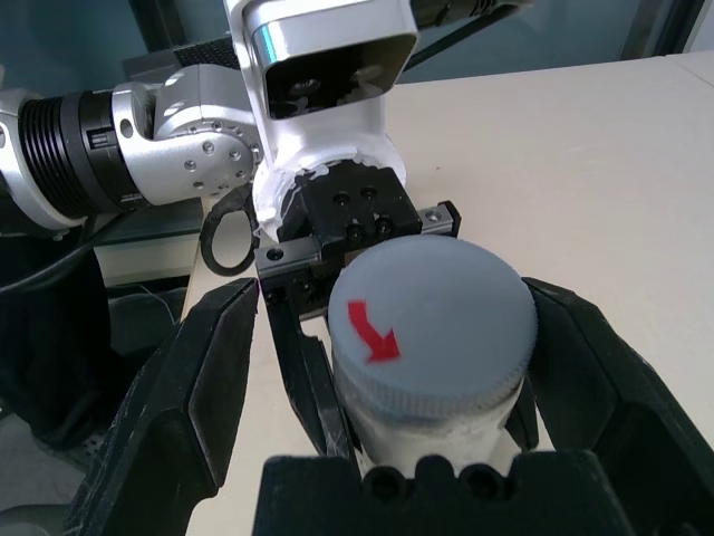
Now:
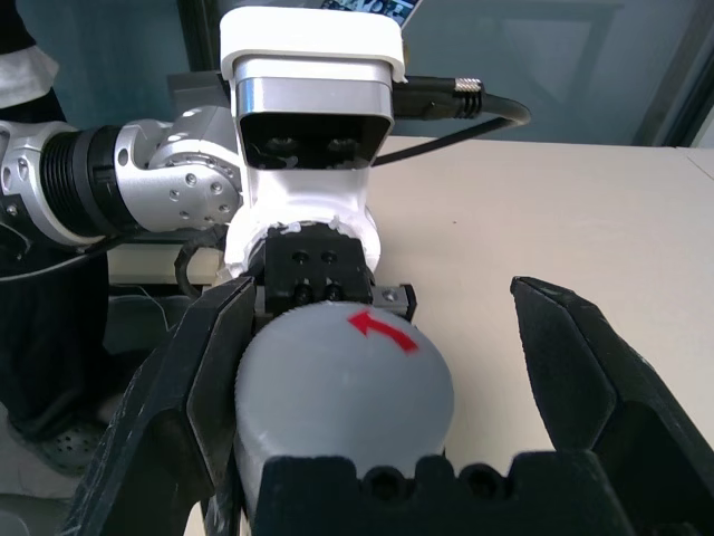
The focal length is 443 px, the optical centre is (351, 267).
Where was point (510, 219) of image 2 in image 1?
[508, 152]
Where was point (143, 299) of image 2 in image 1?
[145, 297]
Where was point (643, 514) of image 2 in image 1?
on the gripper
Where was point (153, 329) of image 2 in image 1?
[159, 325]
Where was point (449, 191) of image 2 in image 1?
[440, 133]
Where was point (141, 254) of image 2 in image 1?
[134, 251]
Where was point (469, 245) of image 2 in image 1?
[469, 184]
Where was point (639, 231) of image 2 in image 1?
[644, 145]
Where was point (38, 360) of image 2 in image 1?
[49, 370]
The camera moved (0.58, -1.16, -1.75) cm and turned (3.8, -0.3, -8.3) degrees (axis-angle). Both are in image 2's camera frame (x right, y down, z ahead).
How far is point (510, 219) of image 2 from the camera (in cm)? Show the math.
Match in image 1: (508, 152)
Lens distortion: small
Without the rotation = (508, 152) rotated by (-3.8, 0.3, 8.3) degrees = (521, 206)
Parallax in y = 206 - 219 = -13 px
Pixels from centre = 206 - 267 = -61 px
Depth = (focal length * move down - pixels from centre * move ahead) / parallax = (443 * (-1.16) - (-61) * (-1.75)) / (-13) = (-513.88 - 106.75) / (-13) = -620.63 / (-13) = 47.7 cm
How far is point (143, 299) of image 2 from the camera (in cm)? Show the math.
Match in image 1: (145, 297)
Lens distortion: small
Without the rotation = (145, 297) rotated by (-3.8, 0.3, 8.3) degrees = (143, 296)
Parallax in y = 296 - 299 = -3 px, too small to triangulate
Depth by eye: about 118.7 cm
